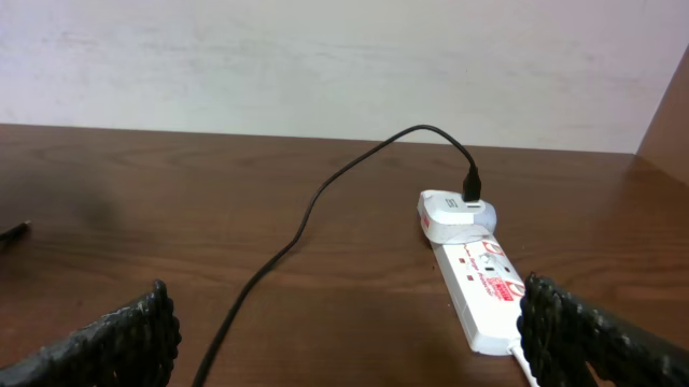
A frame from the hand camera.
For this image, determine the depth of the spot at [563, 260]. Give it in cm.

~37 cm

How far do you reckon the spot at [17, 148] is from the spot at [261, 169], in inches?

~15 in

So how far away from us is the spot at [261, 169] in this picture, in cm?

~52 cm

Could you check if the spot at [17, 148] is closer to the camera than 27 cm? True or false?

false

